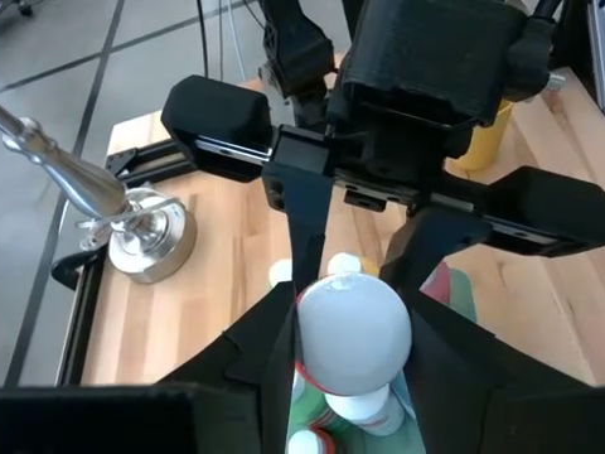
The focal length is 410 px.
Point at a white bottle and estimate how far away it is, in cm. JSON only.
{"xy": [371, 410], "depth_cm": 28.9}
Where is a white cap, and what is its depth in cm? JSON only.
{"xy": [351, 309], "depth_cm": 8.8}
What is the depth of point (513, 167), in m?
0.508
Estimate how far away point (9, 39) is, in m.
3.270
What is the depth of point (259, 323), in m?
0.081
